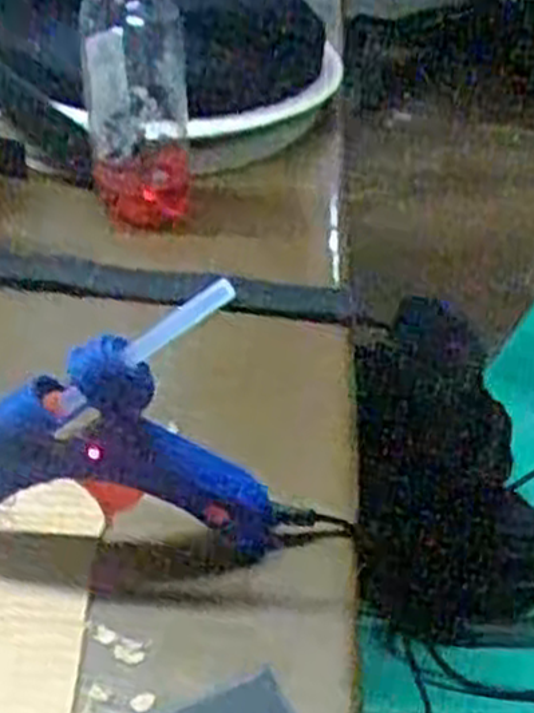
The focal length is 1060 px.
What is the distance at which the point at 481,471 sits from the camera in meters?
0.76

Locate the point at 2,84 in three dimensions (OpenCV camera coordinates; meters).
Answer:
(-0.161, -0.163, 0.670)

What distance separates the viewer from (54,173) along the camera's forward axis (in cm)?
66.0

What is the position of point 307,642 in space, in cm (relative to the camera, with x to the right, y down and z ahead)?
(1.5, 10.7, 38.9)

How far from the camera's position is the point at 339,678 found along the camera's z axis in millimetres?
375

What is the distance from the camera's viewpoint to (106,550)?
42.0 centimetres

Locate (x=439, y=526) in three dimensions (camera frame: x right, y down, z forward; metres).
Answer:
(0.124, 0.122, 0.756)

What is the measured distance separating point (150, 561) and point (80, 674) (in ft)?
0.20

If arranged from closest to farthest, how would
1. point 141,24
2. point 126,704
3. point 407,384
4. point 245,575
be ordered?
1. point 126,704
2. point 245,575
3. point 141,24
4. point 407,384

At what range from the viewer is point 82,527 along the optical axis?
0.42m

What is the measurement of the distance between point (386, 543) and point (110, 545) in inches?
14.42

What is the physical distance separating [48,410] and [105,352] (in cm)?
3.4

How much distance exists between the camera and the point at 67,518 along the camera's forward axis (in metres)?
0.43

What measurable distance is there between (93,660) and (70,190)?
342mm

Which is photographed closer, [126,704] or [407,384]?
[126,704]

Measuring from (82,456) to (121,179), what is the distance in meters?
0.26

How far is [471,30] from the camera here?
159.9 centimetres

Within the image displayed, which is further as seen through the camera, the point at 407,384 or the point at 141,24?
the point at 407,384

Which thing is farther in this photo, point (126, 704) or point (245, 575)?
point (245, 575)

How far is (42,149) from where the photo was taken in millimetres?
667

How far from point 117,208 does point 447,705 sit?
384 mm

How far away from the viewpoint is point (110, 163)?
1.996ft

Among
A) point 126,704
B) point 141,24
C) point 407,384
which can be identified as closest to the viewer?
point 126,704
